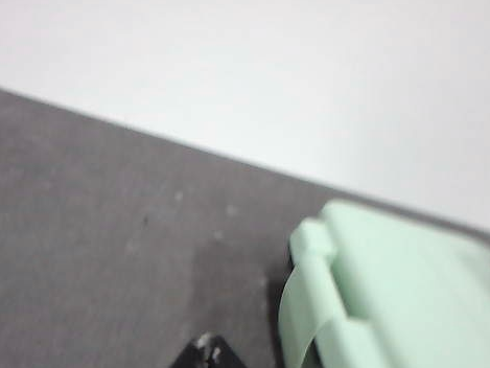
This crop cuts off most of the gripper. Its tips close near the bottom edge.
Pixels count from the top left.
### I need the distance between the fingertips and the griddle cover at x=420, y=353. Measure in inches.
6.6

